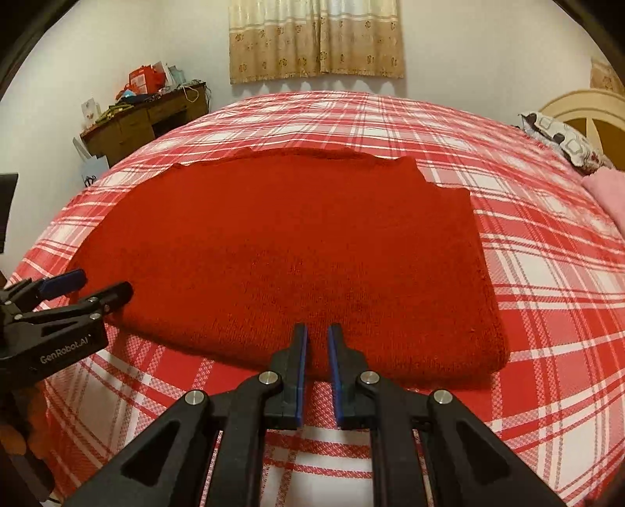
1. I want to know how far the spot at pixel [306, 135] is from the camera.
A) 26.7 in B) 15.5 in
B)
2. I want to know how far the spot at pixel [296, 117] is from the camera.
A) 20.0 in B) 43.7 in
A)
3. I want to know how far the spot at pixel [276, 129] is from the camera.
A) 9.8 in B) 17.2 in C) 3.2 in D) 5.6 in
B)
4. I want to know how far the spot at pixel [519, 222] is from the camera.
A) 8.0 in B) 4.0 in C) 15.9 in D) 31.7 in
A)
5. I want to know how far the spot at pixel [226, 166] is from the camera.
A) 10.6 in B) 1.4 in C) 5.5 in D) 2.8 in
A)
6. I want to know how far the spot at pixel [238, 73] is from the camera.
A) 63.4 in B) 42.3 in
A)
